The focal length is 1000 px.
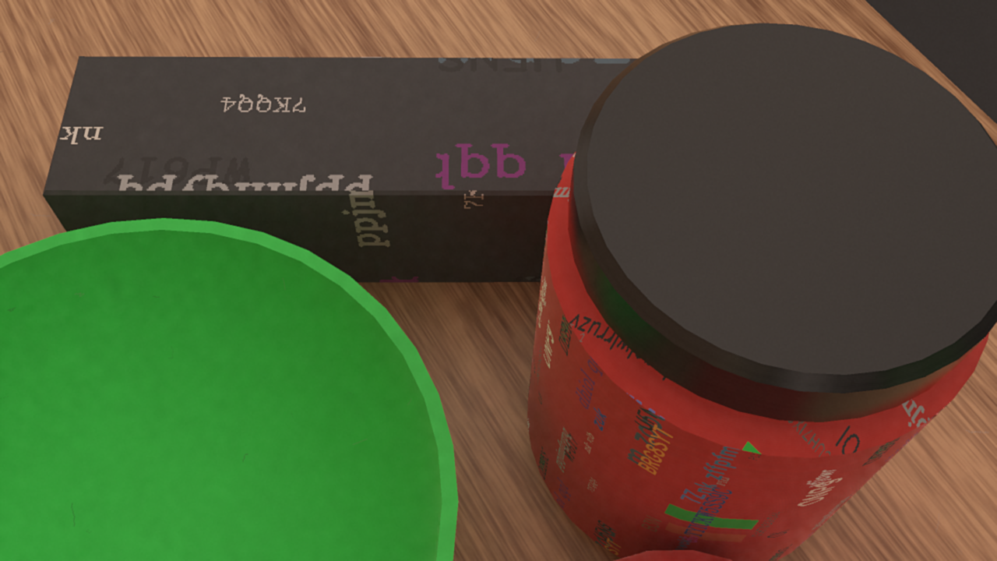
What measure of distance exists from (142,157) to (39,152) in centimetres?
7.2

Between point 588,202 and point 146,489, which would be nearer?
point 588,202

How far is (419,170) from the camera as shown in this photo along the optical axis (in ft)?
0.772

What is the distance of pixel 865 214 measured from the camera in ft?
0.511

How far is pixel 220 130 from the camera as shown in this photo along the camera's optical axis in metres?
0.240

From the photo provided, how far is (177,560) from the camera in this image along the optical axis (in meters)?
0.226

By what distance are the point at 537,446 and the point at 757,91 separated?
10.0 centimetres

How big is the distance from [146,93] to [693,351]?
0.163 m

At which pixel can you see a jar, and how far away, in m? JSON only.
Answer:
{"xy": [755, 287], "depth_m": 0.149}

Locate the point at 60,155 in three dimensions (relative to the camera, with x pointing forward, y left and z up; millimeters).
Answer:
(235, 104, 30)

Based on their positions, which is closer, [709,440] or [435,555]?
[709,440]

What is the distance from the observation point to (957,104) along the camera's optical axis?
0.549 feet

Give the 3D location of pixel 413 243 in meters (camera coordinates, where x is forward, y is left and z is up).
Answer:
(0.251, 0.021, 0.009)

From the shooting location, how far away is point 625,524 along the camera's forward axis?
0.208 metres

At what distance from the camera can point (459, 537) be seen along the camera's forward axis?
234mm

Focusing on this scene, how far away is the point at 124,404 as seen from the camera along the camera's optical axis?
23.8 cm

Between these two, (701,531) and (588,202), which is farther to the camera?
(701,531)

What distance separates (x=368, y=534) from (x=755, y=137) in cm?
12.2
